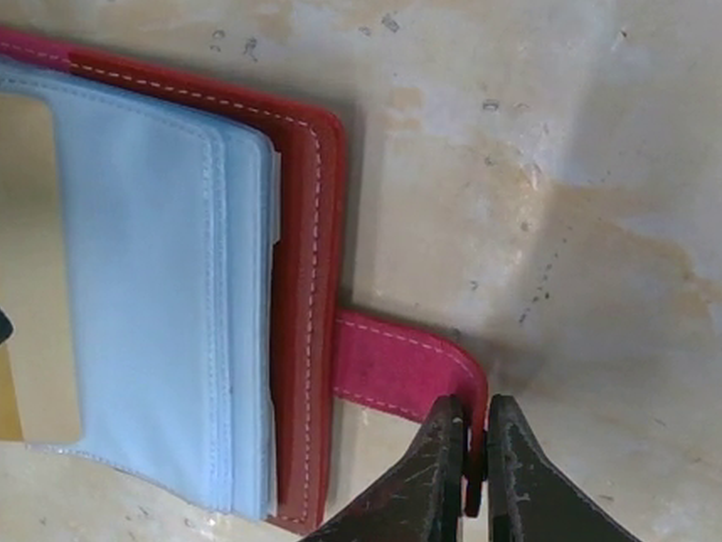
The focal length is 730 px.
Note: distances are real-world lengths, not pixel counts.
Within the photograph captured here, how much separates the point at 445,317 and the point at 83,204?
0.076 meters

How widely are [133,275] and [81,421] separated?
0.157 feet

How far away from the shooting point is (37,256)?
0.547 ft

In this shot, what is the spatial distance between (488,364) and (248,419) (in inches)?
2.08

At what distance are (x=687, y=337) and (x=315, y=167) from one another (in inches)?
3.03

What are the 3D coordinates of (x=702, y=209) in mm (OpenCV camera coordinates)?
(59, -11, 119)

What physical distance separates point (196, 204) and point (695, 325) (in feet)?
0.317

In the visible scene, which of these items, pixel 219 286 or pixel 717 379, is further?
pixel 219 286

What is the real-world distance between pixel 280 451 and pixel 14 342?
2.47 inches

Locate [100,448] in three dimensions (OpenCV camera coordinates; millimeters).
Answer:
(-61, 43, 187)

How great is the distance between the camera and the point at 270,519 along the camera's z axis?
0.606ft

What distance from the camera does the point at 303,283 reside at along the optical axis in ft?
0.491

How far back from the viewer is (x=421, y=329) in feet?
0.499

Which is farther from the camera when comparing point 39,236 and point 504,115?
point 39,236

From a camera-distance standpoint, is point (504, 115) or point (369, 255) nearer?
point (504, 115)

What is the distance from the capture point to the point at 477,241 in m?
0.139

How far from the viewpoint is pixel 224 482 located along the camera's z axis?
0.171m

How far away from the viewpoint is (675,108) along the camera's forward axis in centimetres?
11.5

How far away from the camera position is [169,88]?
149 millimetres

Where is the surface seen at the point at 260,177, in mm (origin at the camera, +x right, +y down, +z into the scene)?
(-17, -17, 138)

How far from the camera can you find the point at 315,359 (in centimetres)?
15.6
